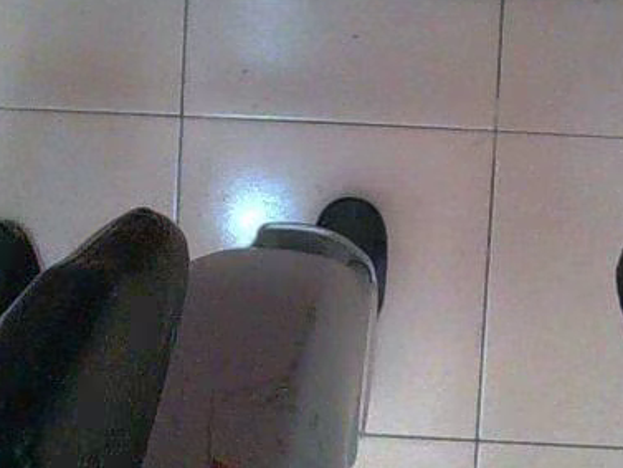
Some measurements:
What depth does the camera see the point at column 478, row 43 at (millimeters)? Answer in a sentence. The distance between the lens and the point at column 478, row 43 is 592 mm.
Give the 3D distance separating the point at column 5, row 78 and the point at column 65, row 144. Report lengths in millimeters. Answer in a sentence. The segment joining the point at column 5, row 78 and the point at column 65, row 144 has a length of 80 mm.
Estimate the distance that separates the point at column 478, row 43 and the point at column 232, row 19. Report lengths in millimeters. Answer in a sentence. The straight-line distance between the point at column 478, row 43 and the point at column 232, row 19 is 225 mm.
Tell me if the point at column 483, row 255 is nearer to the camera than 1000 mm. Yes
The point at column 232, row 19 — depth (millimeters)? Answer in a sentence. The point at column 232, row 19 is at a depth of 600 mm.
